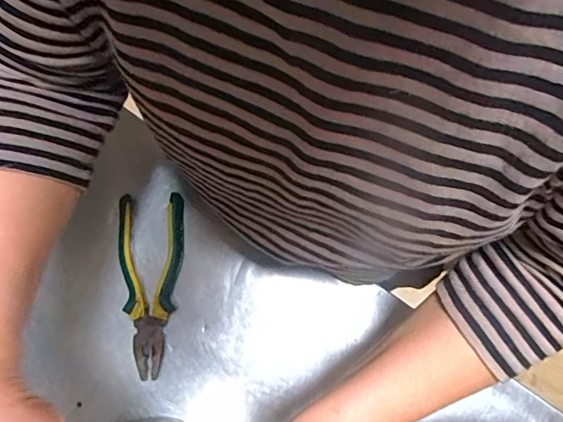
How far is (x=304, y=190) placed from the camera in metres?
0.282

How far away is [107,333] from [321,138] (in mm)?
386

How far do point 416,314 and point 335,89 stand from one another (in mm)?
201

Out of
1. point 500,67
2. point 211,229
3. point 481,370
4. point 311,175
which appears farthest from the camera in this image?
point 211,229

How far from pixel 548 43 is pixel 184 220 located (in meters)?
0.417

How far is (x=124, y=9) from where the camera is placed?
0.244 meters

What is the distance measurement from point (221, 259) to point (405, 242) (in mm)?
287

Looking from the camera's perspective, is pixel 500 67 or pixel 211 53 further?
pixel 211 53

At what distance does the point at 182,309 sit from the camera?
51.6 centimetres

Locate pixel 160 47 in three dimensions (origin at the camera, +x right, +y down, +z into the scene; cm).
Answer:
(-6.6, -8.9, 25.5)

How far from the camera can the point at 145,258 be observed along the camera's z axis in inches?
20.87

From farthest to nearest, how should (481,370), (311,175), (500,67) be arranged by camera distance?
(481,370), (311,175), (500,67)

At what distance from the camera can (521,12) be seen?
0.577ft

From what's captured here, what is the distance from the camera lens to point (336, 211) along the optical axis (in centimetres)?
28.6

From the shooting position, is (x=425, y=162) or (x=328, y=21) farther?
(x=425, y=162)

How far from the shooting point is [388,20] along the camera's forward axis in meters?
0.196

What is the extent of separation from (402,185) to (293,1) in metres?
0.108

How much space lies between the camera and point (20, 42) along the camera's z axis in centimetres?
28.9

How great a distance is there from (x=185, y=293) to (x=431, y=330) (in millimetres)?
288

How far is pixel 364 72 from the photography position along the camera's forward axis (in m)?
0.216

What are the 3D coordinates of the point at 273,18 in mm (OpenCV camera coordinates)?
(-4, -90, 218)

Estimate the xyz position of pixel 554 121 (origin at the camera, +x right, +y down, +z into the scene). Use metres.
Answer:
(0.114, -0.037, 0.196)

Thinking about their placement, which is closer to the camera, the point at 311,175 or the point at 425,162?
the point at 425,162
